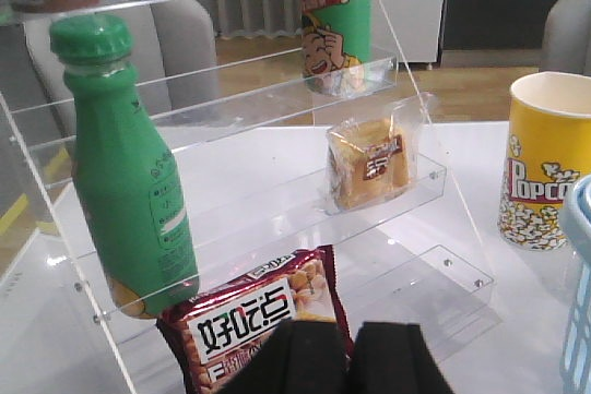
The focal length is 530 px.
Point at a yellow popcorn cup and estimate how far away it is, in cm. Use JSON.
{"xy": [564, 114], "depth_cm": 52.0}
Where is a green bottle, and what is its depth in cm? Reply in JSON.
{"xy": [125, 168], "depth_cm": 33.7}
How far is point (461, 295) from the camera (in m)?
0.576
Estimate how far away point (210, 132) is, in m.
0.434
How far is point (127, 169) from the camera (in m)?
0.337
